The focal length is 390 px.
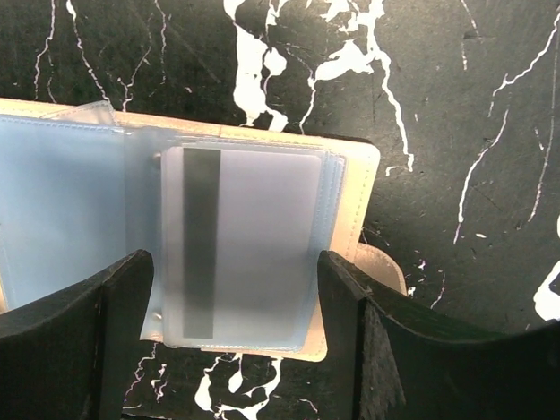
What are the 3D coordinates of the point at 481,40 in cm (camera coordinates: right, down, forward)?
(6.6, -5.6, 13.2)

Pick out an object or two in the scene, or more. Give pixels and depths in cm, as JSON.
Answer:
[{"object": "grey credit card", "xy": [266, 218], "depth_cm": 15.0}, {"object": "card holder", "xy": [42, 210], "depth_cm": 14.4}]

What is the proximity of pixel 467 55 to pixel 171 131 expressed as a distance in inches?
4.09

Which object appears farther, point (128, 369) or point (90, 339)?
point (128, 369)

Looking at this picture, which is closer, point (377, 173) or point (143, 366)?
point (377, 173)

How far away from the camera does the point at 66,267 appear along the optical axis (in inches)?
6.10

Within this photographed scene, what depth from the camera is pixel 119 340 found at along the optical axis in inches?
4.27

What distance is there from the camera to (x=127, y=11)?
0.122 meters

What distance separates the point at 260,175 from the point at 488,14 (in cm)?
9.1

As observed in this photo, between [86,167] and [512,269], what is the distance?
0.584 ft

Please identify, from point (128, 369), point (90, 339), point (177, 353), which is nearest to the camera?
point (90, 339)

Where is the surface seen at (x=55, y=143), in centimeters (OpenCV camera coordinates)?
(-8.2, -2.4, 13.5)

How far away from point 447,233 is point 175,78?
0.122 m

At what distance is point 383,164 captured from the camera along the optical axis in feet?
0.488

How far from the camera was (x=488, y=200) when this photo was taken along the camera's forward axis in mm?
157

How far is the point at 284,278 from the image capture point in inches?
6.39

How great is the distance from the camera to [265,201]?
147 millimetres

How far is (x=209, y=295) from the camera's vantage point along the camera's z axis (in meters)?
0.164
